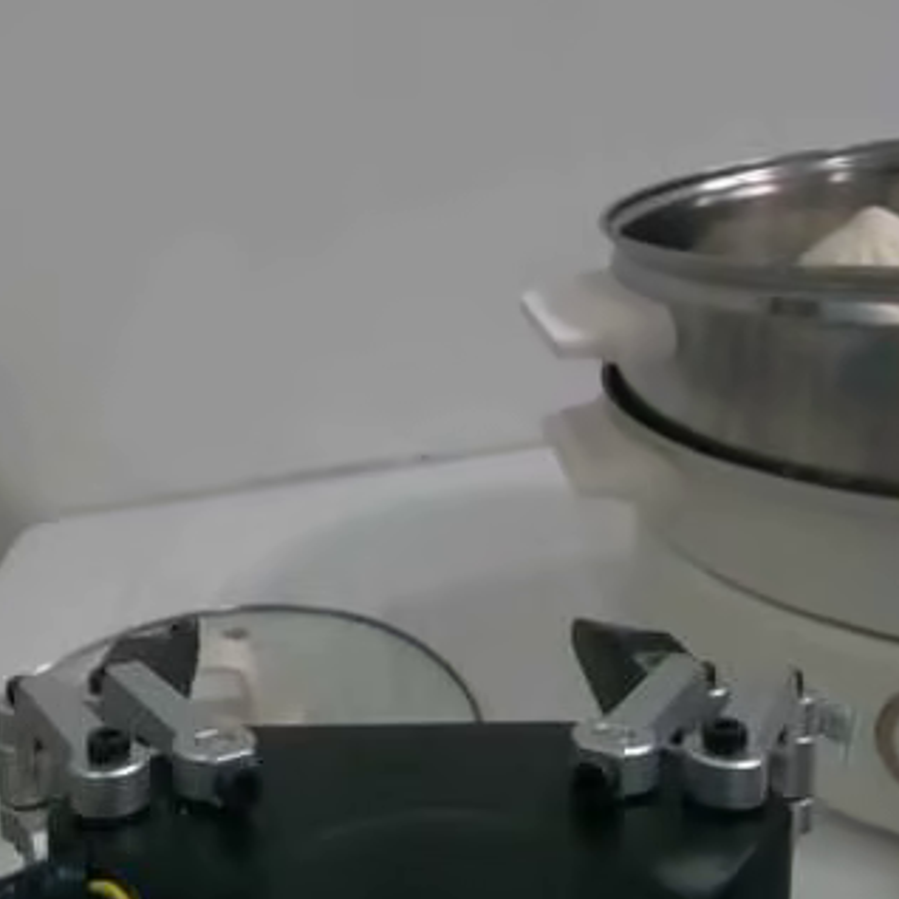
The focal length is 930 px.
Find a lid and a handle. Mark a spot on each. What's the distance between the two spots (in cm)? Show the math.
Lid: pixel (303, 665), depth ≈ 50.6 cm
Handle: pixel (597, 320), depth ≈ 35.5 cm
Difference in the image plane ≈ 20.8 cm
Depth difference = 50.6 − 35.5 = 15.1 cm
Total distance = √(difference in the image plane² + depth difference²) = √(20.8² + 15.1²) = 25.7 cm
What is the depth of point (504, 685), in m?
0.47
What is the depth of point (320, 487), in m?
0.73
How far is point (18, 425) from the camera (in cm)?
72.5
